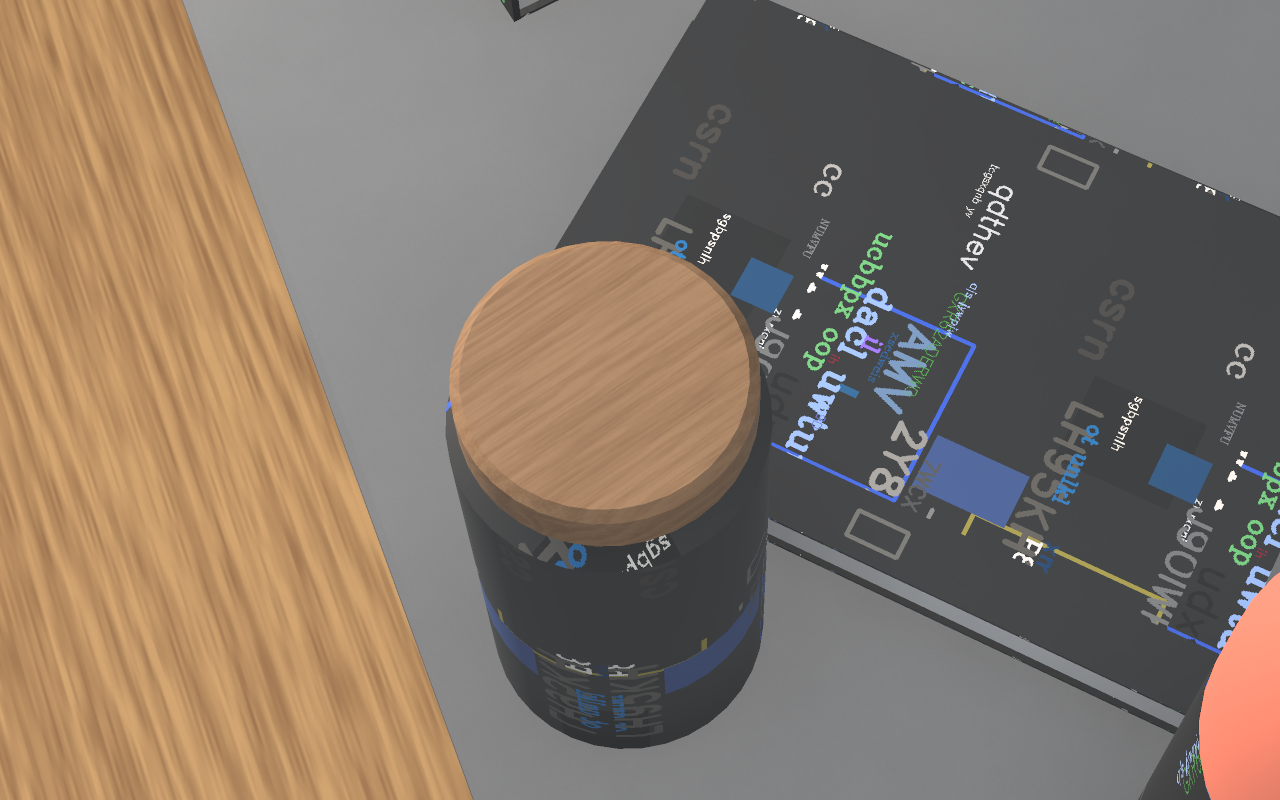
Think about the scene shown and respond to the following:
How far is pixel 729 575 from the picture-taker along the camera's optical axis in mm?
498

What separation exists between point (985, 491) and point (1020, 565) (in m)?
0.019

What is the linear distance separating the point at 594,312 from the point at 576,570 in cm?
4.8

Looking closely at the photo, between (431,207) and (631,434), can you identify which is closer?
(631,434)

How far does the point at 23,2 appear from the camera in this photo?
179.3 cm

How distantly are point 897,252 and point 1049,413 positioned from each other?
5.4cm

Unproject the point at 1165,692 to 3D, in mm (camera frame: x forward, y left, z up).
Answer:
(564, -117, -65)

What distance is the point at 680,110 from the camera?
629 millimetres

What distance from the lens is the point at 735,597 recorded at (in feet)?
1.688

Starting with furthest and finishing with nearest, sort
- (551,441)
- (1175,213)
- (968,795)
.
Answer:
(1175,213), (968,795), (551,441)

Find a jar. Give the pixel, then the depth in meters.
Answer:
[615,488], 0.454 meters

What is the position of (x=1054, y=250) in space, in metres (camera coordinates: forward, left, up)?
(0.610, -0.100, 0.036)

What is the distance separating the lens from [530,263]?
1.554 ft

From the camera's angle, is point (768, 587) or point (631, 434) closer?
point (631, 434)

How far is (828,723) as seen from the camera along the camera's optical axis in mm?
579

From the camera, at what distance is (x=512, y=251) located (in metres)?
0.632

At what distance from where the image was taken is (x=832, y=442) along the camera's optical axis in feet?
1.940

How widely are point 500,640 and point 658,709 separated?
0.037 meters
